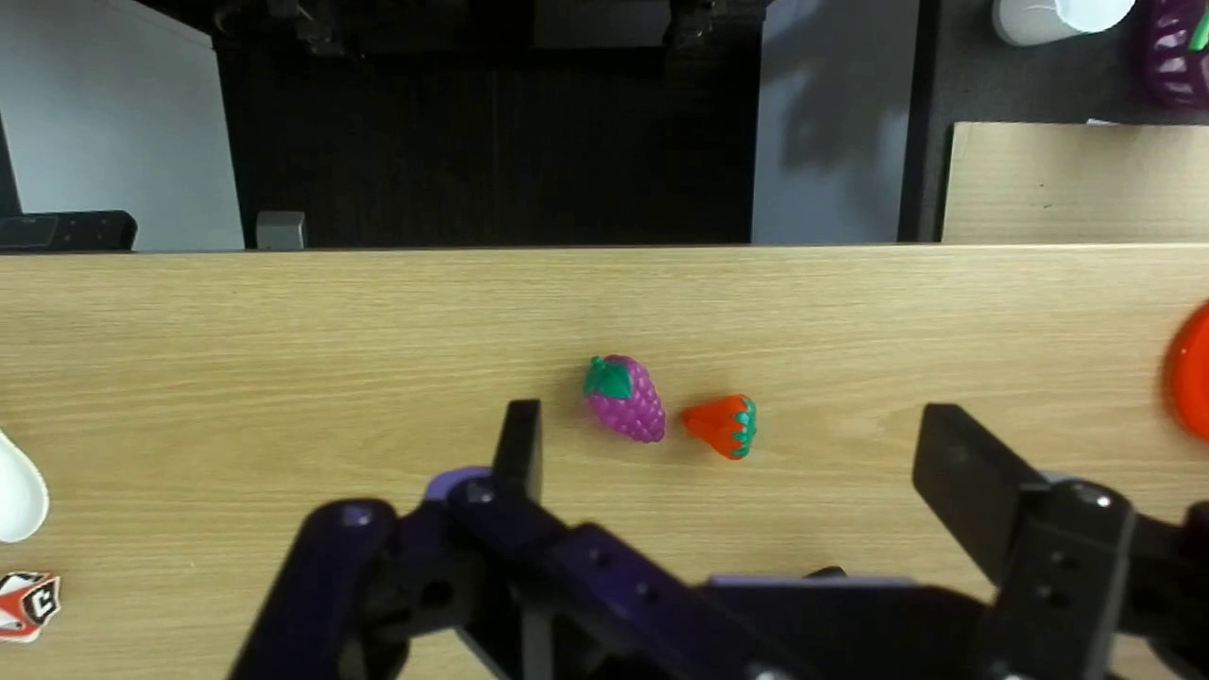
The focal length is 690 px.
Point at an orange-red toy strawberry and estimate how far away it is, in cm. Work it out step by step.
Location: (715, 425)
Edges: (684, 426), (756, 426)
Size in pixels = 756 - 684 = 72 px
Real size ≈ 5.1 cm
Depth = focal length · real size / size in pixels = 690 · 5.1 / 72 = 48.9 cm
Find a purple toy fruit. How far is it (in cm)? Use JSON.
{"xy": [632, 407], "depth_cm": 46.4}
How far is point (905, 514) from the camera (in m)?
0.549
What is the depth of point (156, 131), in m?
0.934
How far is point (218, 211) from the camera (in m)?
1.112
